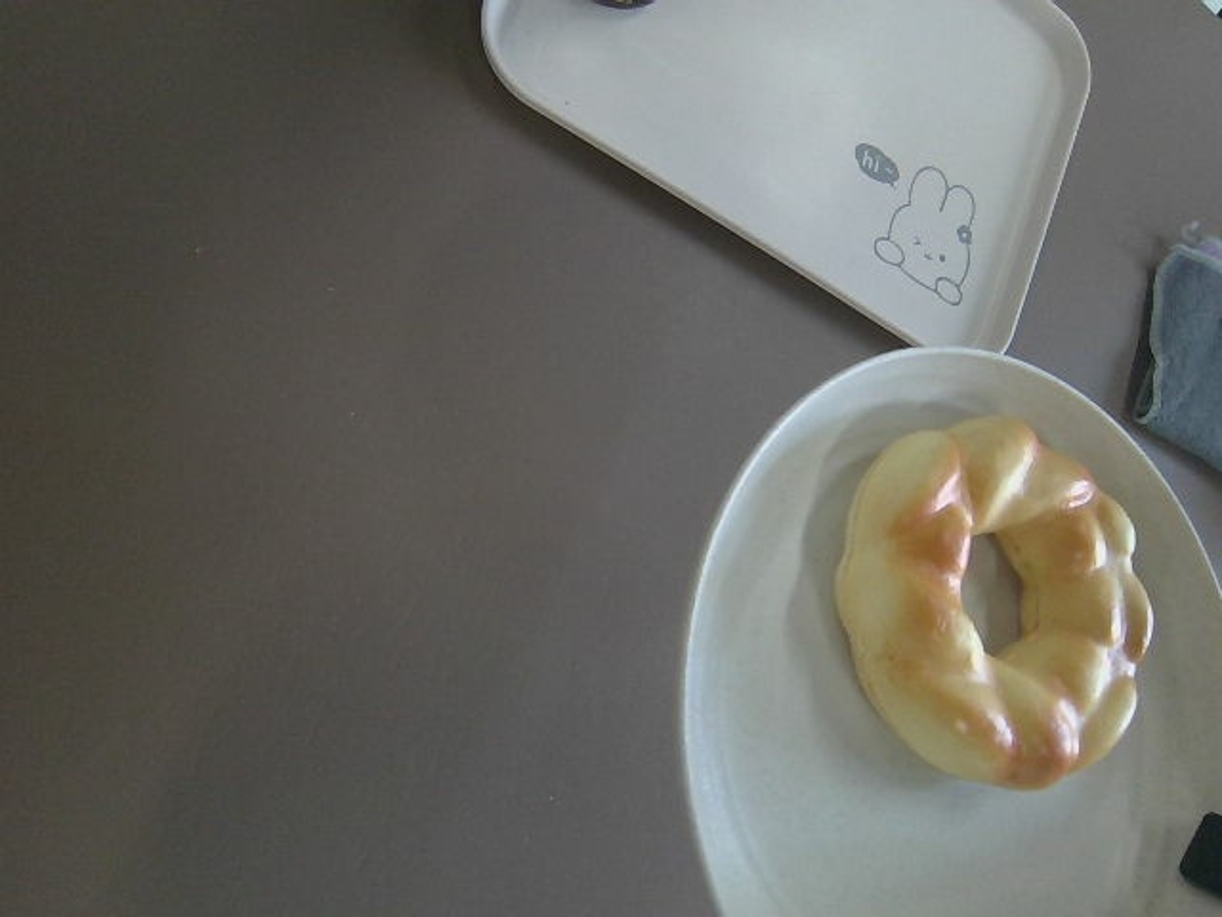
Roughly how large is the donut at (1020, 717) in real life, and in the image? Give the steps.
True size ~ 7.2 cm
Edge pixels: (950, 426), (1038, 788)
Apparent size = sqrt((1038 - 950)**2 + (788 - 426)**2) = 373 px
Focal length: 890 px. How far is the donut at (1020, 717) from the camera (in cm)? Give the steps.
Distance = focal length * true size / apparent size = 890 * 7.2 / 373 = 17.2 cm
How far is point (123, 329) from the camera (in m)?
0.32
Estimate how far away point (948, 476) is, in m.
0.17
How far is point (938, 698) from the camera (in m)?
0.16
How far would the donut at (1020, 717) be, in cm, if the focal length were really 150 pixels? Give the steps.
Distance = focal length * true size / apparent size = 150 * 7.2 / 373 = 2.9 cm
